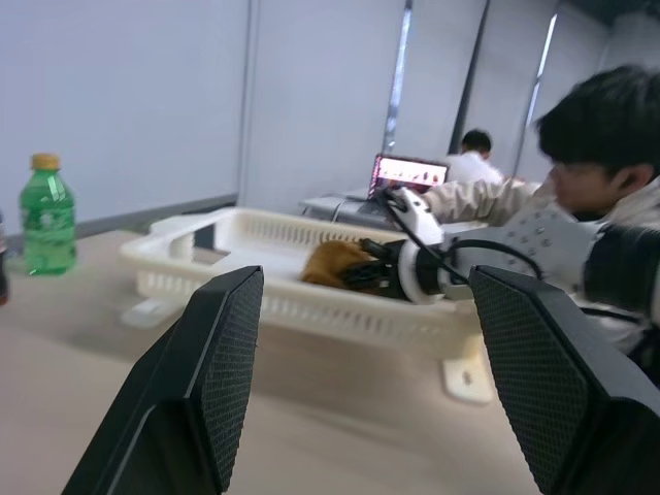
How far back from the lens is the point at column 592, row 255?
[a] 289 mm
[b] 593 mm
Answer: a
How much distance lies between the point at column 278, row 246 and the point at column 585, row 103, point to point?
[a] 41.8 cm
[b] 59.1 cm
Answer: b
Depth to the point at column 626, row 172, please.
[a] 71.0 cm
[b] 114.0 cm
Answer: a
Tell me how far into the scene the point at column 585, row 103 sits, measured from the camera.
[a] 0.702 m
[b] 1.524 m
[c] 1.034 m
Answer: a
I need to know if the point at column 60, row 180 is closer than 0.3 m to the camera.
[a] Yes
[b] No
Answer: b
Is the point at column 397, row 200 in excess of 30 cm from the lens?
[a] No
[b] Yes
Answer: b
